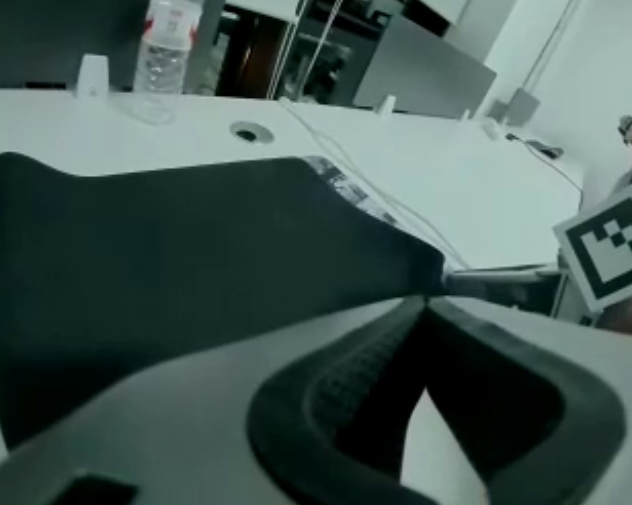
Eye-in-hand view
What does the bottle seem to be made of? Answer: It seems to be made of clear plastic.
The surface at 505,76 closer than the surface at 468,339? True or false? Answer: false
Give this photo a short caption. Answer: Gripper near a dark sheet on a white desk
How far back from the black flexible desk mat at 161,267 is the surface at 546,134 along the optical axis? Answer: 1607 mm
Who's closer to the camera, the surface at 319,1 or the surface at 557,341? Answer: the surface at 557,341
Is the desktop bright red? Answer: No, it's white.
